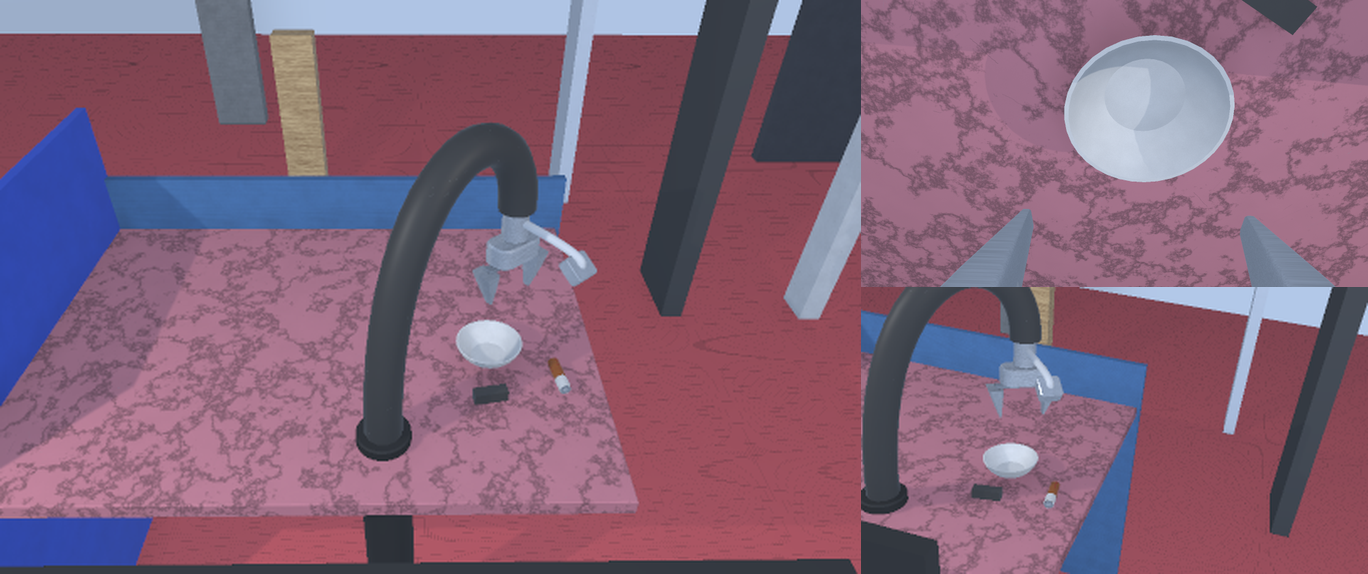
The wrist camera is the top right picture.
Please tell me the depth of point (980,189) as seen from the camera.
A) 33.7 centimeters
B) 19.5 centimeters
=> A)
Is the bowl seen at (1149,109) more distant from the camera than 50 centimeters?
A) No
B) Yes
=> A)
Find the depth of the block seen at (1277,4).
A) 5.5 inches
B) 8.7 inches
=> B)
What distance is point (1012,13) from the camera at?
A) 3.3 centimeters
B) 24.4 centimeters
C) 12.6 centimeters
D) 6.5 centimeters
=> B)
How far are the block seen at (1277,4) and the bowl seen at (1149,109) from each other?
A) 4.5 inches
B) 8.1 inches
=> A)
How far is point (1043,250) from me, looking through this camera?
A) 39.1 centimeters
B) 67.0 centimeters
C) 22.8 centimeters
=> A)
